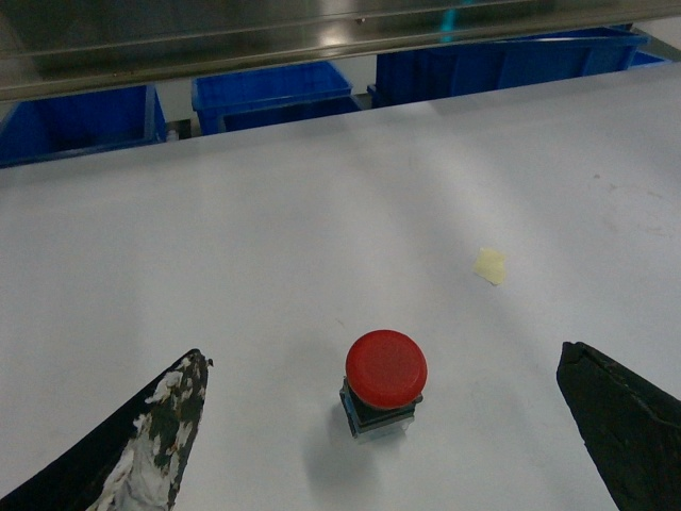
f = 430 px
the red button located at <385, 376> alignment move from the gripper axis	right: 0.3 in and down: 2.9 in
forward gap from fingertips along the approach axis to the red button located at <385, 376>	2.6 in
